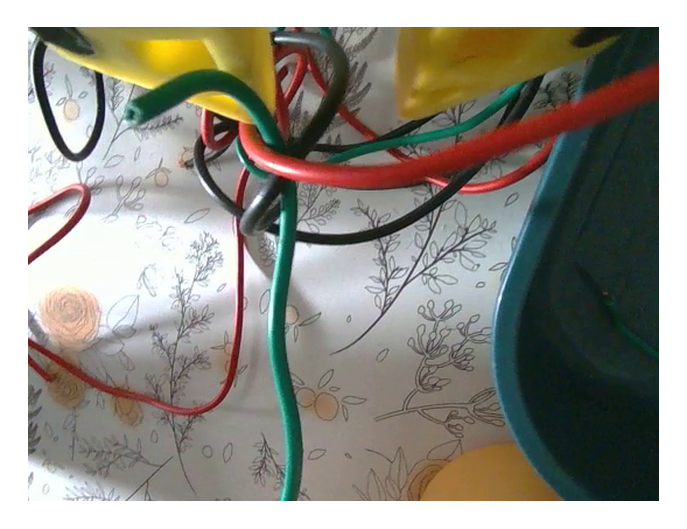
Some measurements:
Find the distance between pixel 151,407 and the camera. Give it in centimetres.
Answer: Maybe 22.2 centimetres.
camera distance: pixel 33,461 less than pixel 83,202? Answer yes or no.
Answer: No
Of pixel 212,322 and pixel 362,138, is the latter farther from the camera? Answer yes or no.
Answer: No
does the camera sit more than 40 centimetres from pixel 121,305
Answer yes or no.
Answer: No
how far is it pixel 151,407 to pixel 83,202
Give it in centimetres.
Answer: 10.3 centimetres or so.
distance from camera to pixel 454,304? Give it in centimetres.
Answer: 17.0 centimetres or so.
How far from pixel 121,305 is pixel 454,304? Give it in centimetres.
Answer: It comes to 15.4 centimetres.
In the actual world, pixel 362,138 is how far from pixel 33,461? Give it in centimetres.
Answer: It's about 25.6 centimetres.
